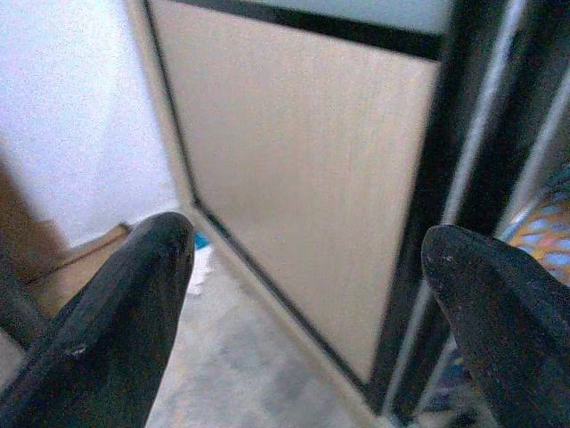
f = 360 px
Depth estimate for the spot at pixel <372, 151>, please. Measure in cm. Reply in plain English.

About 39.0 cm from the camera.

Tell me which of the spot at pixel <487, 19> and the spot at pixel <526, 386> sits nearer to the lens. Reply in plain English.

That's the spot at pixel <526, 386>.

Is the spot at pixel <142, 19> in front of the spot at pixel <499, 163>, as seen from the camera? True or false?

false

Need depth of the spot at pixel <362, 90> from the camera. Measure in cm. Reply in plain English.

About 36.6 cm.

